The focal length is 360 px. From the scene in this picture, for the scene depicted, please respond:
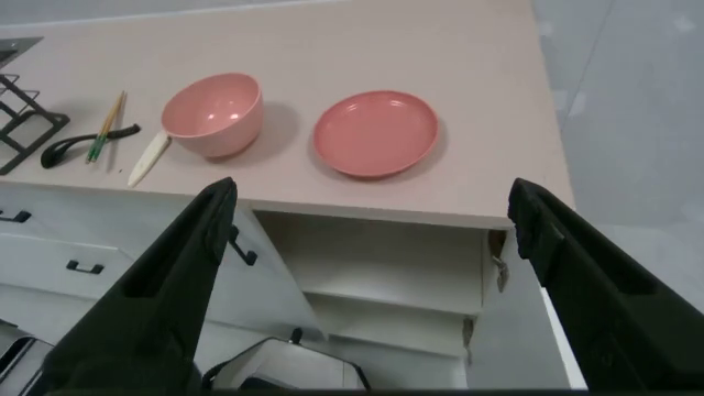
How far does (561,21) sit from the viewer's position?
0.760 meters

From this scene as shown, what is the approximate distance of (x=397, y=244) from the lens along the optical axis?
30.81 inches

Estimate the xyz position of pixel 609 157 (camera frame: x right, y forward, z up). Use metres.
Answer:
(0.779, 1.038, 0.122)

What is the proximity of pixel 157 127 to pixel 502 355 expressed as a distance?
2.150ft

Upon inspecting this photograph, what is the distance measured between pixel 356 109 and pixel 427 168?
0.502 feet

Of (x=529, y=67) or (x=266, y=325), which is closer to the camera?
(x=529, y=67)

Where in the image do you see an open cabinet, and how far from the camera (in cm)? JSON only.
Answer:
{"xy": [384, 264], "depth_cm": 76.4}

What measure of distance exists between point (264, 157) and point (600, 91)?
0.857m

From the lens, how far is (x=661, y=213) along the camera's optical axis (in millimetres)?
1191

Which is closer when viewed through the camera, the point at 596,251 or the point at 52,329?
the point at 596,251

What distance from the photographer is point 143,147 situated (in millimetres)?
578

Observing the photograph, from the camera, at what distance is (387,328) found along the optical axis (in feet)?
3.111

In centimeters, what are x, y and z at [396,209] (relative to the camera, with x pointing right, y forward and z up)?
(5.8, 41.5, -1.2)

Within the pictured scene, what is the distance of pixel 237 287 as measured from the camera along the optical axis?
0.809 metres

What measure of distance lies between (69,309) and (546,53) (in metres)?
1.786

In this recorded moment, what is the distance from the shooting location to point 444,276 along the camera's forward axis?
72.3 centimetres

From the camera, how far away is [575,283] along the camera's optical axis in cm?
8.8

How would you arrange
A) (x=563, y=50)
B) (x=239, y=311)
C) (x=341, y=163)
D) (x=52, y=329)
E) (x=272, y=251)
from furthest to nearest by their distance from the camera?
(x=52, y=329)
(x=239, y=311)
(x=563, y=50)
(x=272, y=251)
(x=341, y=163)
